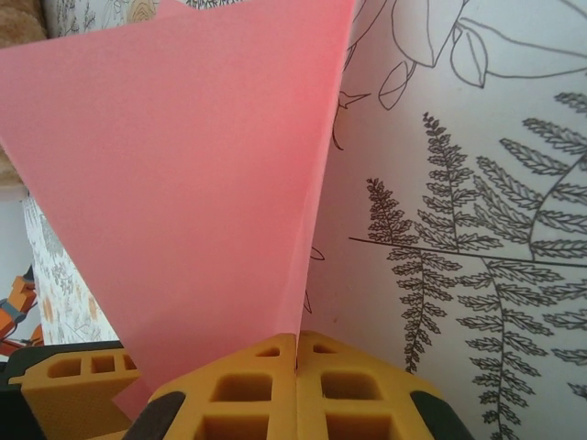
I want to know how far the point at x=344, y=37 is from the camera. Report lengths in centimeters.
~8.7 cm
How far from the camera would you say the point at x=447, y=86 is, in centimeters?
~7.1 cm
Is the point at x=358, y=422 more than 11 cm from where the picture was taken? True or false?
false
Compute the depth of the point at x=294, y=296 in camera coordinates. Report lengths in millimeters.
~104 mm
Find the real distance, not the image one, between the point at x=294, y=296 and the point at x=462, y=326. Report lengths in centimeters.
~4.5 cm
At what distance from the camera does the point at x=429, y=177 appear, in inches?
~3.0 in
